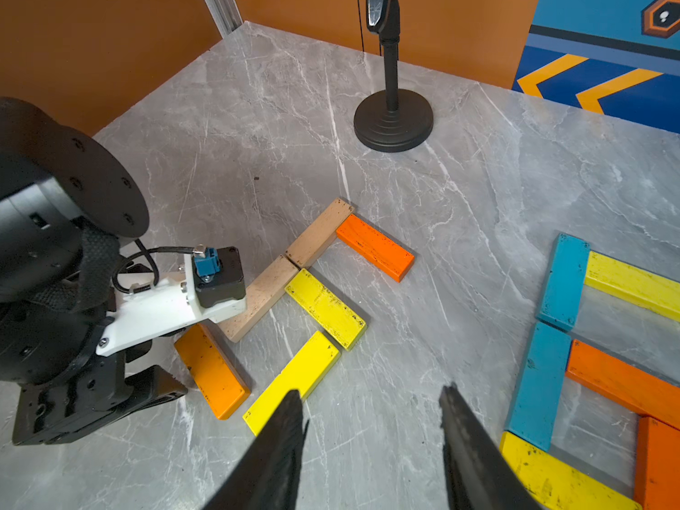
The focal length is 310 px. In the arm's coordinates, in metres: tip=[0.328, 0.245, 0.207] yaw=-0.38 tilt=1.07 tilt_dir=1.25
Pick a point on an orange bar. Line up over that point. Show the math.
Orange bar: pixel (665, 486)
Where the gripper would land: (397, 437)
Gap right in the image ≈ 0.185 m
Gap up in the image ≈ -0.027 m
Image right, in the arm's axes = (cos(yaw), sin(yaw)) = (cos(-0.38), sin(-0.38)) = (0.929, -0.371)
Image up, in the arm's axes = (-sin(yaw), cos(yaw)) = (0.371, 0.929)
Move = gap right · image right + gap up · image up = 0.185 · (0.929, -0.371) + (-0.027) · (0.371, 0.929) = (0.162, -0.094) m
New position = tip + move = (0.328, 0.245) + (0.162, -0.094) = (0.490, 0.151) m
Distance to move = √(0.162² + (-0.094)²) = 0.187 m
Lined up to begin with (within 0.02 m)? 0.187 ≥ 0.02, so no
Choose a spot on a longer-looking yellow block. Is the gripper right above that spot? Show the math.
Longer-looking yellow block: pixel (305, 370)
Where the gripper would land: (397, 437)
Gap right in the image ≈ -0.081 m
Gap up in the image ≈ 0.046 m
Image right, in the arm's axes = (cos(yaw), sin(yaw)) = (cos(-0.38), sin(-0.38)) = (0.929, -0.371)
Image up, in the arm's axes = (-sin(yaw), cos(yaw)) = (0.371, 0.929)
Move = gap right · image right + gap up · image up = -0.081 · (0.929, -0.371) + 0.046 · (0.371, 0.929) = (-0.058, 0.073) m
New position = tip + move = (0.328, 0.245) + (-0.058, 0.073) = (0.270, 0.318) m
Distance to move = √((-0.058)² + 0.073²) = 0.093 m
Lined up (within 0.02 m)? 0.093 ≥ 0.02, so no
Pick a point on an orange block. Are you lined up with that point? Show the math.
Orange block: pixel (383, 253)
Where the gripper would land: (397, 437)
Gap right in the image ≈ -0.009 m
Gap up in the image ≈ 0.155 m
Image right, in the arm's axes = (cos(yaw), sin(yaw)) = (cos(-0.38), sin(-0.38)) = (0.929, -0.371)
Image up, in the arm's axes = (-sin(yaw), cos(yaw)) = (0.371, 0.929)
Move = gap right · image right + gap up · image up = -0.009 · (0.929, -0.371) + 0.155 · (0.371, 0.929) = (0.049, 0.147) m
New position = tip + move = (0.328, 0.245) + (0.049, 0.147) = (0.377, 0.392) m
Distance to move = √(0.049² + 0.147²) = 0.155 m
Lined up (within 0.02 m)? 0.155 ≥ 0.02, so no
